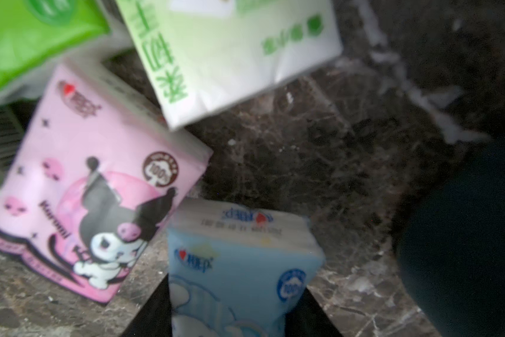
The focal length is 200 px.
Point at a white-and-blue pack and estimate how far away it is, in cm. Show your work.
Position in the image: (241, 259)
Opposite edges: (168, 267), (320, 267)
Size in pixels = 320 - 168 = 152 px
Real size: about 4.7 cm
Depth = focal length * real size / size in pixels = 200 * 4.7 / 152 = 6.2 cm
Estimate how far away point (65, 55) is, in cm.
6.0
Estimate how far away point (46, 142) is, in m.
0.061
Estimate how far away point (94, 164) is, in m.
0.062
